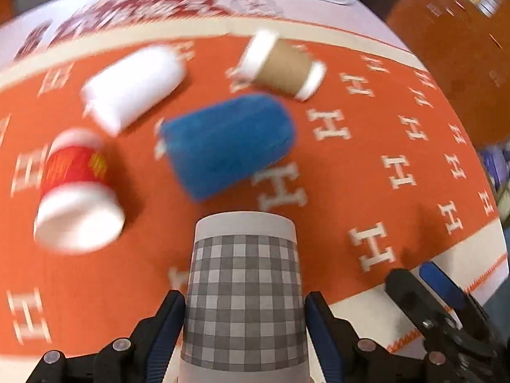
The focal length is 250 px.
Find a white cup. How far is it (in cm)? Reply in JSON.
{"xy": [133, 88], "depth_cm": 19.0}
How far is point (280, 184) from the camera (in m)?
0.240
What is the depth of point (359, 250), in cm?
23.8
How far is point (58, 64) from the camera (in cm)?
23.7
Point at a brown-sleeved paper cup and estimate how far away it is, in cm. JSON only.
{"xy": [285, 69], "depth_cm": 22.9}
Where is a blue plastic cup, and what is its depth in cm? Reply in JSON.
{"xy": [228, 145], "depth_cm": 17.8}
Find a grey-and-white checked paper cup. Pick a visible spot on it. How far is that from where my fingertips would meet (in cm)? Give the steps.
Where the fingertips would meet: pixel (245, 293), depth ≈ 13.1 cm
Grey-and-white checked paper cup: pixel (244, 310), depth ≈ 10.0 cm
Ahead = object depth − fingertip depth = 10.0 − 13.1 = -3.1 cm
Right of the fingertips ≈ 0.0 cm
Down from the fingertips ≈ -0.1 cm
Distance = √(ahead² + right² + down²) = √((-3.1)² + 0.0² + (-0.1)²) = 3.1 cm
